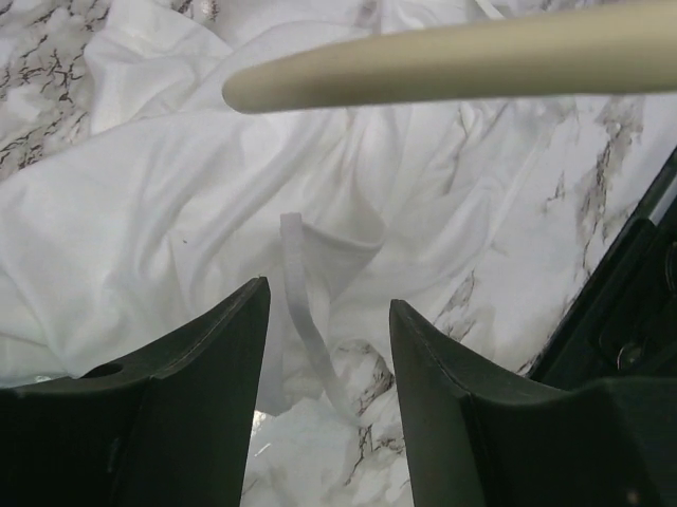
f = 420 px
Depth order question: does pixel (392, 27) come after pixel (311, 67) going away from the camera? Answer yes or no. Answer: yes
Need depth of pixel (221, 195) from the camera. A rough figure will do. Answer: approx. 198 millimetres
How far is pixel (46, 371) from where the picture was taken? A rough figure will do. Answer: approx. 185 millimetres
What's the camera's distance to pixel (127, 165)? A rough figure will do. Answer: approx. 184 millimetres
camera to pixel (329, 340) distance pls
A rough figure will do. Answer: approx. 240 millimetres
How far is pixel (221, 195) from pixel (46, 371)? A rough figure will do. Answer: approx. 112 millimetres
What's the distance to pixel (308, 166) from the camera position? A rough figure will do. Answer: approx. 230 millimetres
